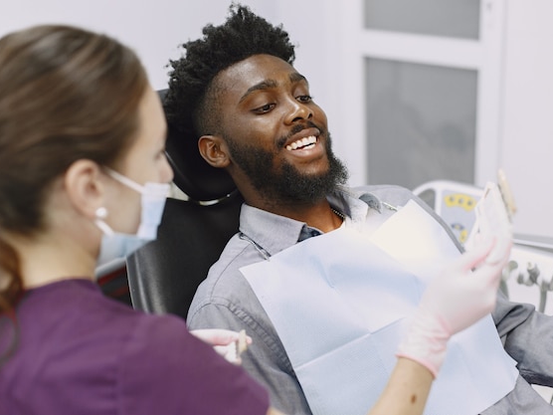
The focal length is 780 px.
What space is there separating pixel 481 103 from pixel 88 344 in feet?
6.58

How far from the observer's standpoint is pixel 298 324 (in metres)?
1.28

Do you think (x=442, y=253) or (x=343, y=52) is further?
(x=343, y=52)

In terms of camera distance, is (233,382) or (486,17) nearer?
(233,382)

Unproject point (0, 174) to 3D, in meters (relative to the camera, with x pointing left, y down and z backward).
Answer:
(0.29, -0.03, -0.81)

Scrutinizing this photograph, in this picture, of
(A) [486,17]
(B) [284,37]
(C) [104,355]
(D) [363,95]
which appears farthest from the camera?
(D) [363,95]

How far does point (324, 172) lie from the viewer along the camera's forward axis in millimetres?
1474

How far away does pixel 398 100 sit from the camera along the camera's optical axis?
288 cm

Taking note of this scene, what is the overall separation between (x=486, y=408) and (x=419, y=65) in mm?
1628

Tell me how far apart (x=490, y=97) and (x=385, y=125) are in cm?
54

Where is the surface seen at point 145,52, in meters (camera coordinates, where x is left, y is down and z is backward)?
(0.40, -0.47, -2.39)

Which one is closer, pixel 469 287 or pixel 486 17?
pixel 469 287

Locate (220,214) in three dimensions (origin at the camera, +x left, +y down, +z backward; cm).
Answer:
(11, 1, -156)

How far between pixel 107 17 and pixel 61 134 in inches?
62.8

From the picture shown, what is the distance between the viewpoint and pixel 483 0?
96.6 inches

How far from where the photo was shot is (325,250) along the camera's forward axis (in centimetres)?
136

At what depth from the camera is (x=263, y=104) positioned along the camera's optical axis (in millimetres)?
1477

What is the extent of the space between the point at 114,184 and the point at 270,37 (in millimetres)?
801

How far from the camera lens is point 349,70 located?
2.89 m

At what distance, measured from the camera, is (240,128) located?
1481mm

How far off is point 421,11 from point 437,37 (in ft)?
0.38

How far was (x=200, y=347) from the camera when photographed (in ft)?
2.78

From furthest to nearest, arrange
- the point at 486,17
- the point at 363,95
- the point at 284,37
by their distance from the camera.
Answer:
1. the point at 363,95
2. the point at 486,17
3. the point at 284,37
